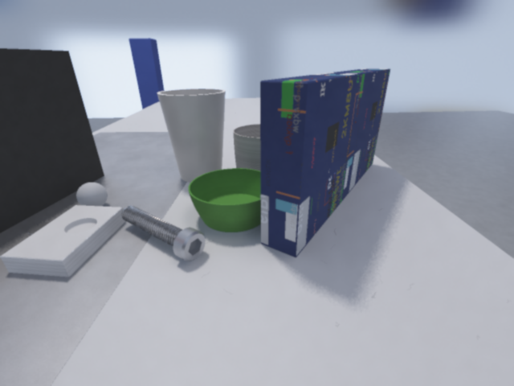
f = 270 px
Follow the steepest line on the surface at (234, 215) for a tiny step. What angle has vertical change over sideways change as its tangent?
around 76 degrees

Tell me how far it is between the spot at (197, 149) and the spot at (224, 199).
around 7.7 cm

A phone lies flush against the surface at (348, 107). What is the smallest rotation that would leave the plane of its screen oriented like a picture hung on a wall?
around 0 degrees

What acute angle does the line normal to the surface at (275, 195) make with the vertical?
around 90 degrees

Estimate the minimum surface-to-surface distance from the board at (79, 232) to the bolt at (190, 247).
around 0.5 cm

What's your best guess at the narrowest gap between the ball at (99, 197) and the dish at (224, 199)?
around 9.9 cm

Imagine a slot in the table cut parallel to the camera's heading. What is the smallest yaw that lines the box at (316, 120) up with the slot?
around 34 degrees

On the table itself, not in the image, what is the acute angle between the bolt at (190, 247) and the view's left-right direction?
around 36 degrees

